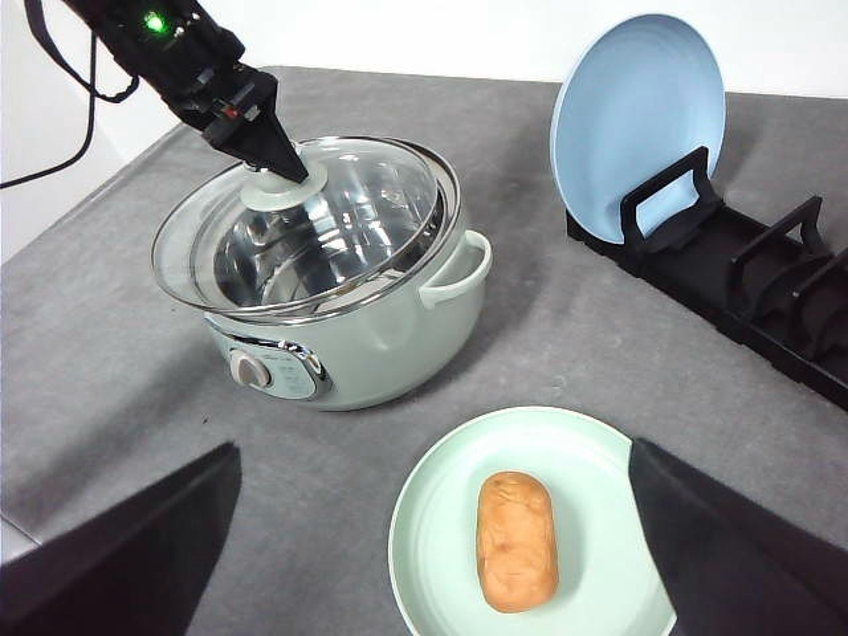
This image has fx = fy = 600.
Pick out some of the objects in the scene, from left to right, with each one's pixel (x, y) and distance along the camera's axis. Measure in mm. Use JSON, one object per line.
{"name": "light green electric pot", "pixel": [349, 286], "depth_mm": 428}
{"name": "brown bread roll", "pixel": [517, 562], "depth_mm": 372}
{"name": "light green plate", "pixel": [611, 584], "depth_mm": 396}
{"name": "light blue plate", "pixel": [649, 93], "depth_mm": 559}
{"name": "black dish rack", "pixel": [778, 290], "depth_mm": 503}

